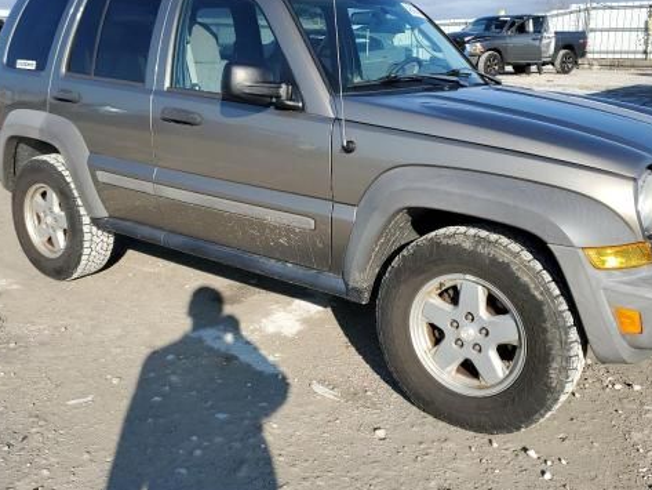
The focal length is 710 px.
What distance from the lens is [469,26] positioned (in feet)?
71.0

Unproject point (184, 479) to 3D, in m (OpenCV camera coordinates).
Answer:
(-0.54, 0.89, 2.73)

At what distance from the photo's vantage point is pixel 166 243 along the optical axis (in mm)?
4029

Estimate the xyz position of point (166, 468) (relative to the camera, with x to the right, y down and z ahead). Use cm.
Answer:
(-62, 87, 279)

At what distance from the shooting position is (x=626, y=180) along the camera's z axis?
2614mm

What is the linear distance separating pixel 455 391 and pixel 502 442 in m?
0.28

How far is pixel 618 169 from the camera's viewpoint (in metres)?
2.64

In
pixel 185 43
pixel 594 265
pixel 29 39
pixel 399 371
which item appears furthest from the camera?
pixel 29 39

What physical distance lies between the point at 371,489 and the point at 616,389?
142cm

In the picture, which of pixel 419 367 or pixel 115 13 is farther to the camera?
pixel 115 13

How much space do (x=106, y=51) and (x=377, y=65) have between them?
1661mm

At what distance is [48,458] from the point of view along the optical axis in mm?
2865

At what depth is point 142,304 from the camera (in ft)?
14.4

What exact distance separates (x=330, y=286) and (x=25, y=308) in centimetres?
210

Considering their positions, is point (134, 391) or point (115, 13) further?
point (115, 13)

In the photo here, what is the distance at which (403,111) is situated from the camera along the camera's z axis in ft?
9.97

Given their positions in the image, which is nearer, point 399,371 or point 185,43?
point 399,371

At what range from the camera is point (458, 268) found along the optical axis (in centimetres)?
289

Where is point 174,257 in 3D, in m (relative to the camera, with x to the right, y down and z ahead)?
(-1.11, 0.09, 5.18)

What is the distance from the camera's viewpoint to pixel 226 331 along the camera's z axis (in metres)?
3.99

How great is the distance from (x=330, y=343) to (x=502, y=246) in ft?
4.46

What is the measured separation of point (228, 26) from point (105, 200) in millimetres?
1371

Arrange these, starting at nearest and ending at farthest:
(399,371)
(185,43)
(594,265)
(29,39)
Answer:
(594,265) → (399,371) → (185,43) → (29,39)
